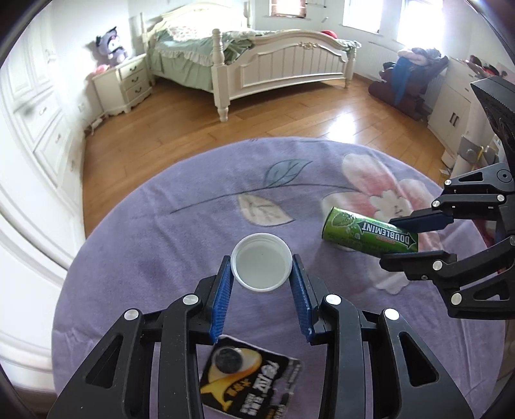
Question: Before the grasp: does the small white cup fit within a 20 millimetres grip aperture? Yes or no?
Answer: no

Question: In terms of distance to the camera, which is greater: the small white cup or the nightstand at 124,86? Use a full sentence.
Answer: Of the small white cup and the nightstand at 124,86, the one with the larger depth is the nightstand.

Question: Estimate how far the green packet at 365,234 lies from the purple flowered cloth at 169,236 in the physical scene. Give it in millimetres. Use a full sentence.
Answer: In the real scene, the purple flowered cloth at 169,236 and the green packet at 365,234 are separated by 152 millimetres, point to point.

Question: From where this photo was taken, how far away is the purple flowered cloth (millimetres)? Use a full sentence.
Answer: The estimated depth of the purple flowered cloth from the camera is 154 millimetres.

